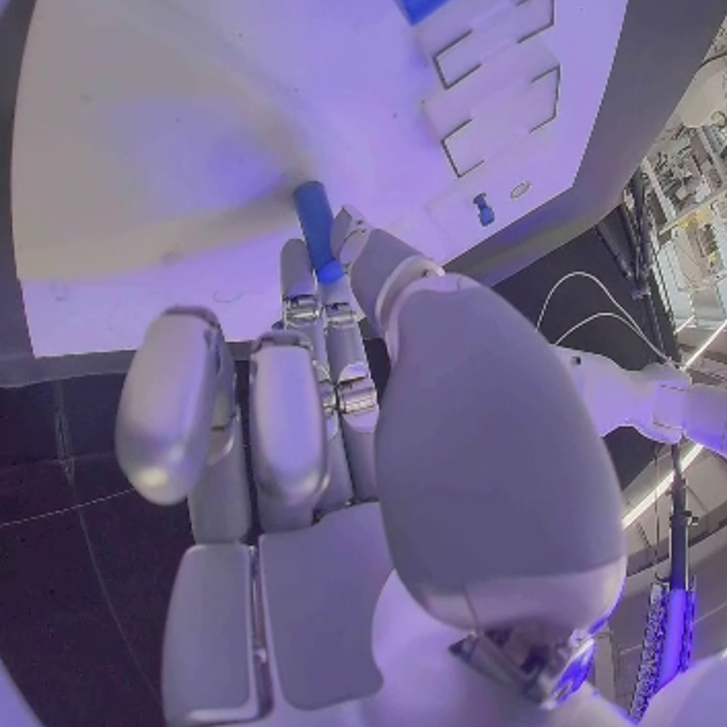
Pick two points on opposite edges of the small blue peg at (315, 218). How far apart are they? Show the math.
Real size ≈ 4.5 cm
Edge pixels: (305, 182), (333, 279)
Size in the image = √((333 - 305)² + (279 - 182)²) = 101 px
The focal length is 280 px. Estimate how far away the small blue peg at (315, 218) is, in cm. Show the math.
Distance from the camera = focal length · real size / size in the image = 280 · 4.5 / 101 = 12.5 cm
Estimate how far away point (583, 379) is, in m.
0.37
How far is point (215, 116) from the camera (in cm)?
8.0
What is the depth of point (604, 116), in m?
0.18
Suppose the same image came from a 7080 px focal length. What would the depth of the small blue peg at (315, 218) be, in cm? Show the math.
Distance from the camera = focal length · real size / size in the image = 7080 · 4.5 / 101 = 315.4 cm
